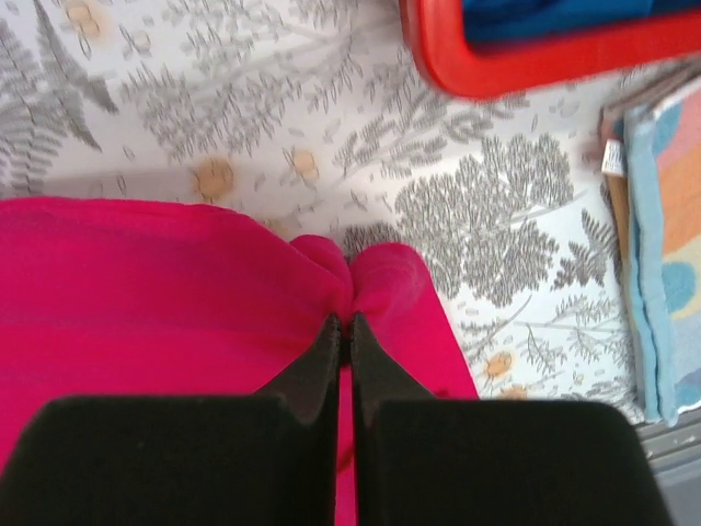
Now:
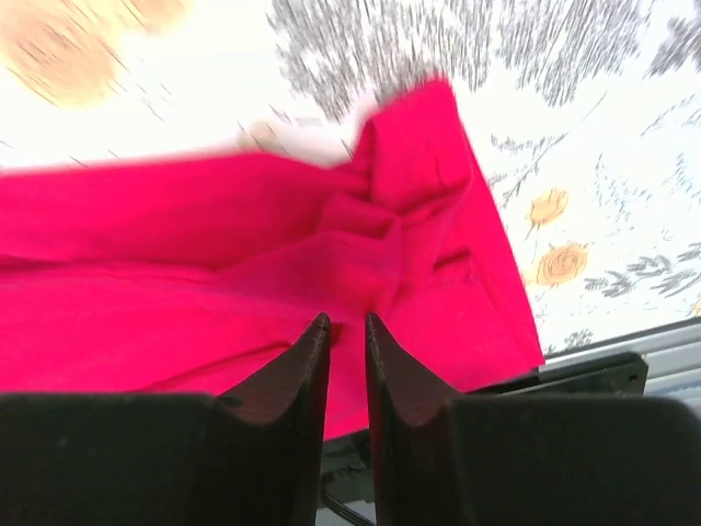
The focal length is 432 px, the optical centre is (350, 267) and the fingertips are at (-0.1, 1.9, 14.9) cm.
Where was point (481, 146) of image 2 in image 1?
[455, 329]
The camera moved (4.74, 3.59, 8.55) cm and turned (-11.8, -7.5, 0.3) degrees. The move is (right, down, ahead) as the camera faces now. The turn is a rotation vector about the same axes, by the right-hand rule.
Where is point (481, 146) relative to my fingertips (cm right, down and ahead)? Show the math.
Match in image 1: (455, 329)
Lens distortion: small
With the camera's turn undone = (455, 329) rotated by (11.8, 7.5, -0.3) degrees = (516, 239)
Disparity in y = 239 - 146 = 93 px
Pixels from centre = 239 - 267 = -28 px
Depth = (focal length × move down - pixels from centre × move ahead) / disparity = (432 × 3.59 - (-28) × 8.55) / 93 = (1550.88 - (-239.4)) / 93 = 1790.28 / 93 = 19.3 cm
Right of the camera = (x - centre x) × depth / focal length = (481 - 350) × 19.3 / 432 = 5.9 cm
Down from the camera = (y - centre y) × depth / focal length = (146 - 267) × 19.3 / 432 = -5.4 cm
From the fingertips = (right, down, depth) - fingertips = (5.9, -5.4, 19.3) - (-0.1, 1.9, 14.9) = (6.0, -7.3, 4.4) cm
Between the fingers? no
